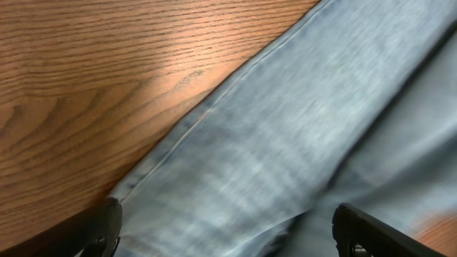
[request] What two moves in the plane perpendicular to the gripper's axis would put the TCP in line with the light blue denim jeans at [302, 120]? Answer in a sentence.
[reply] You'd move 3.2 inches to the right and 1.2 inches down.
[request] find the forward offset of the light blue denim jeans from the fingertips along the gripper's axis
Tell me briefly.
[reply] Still 6.4 inches.
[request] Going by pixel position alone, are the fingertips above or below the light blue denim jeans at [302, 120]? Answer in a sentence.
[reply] The fingertips appear below the light blue denim jeans at [302, 120] in the image.
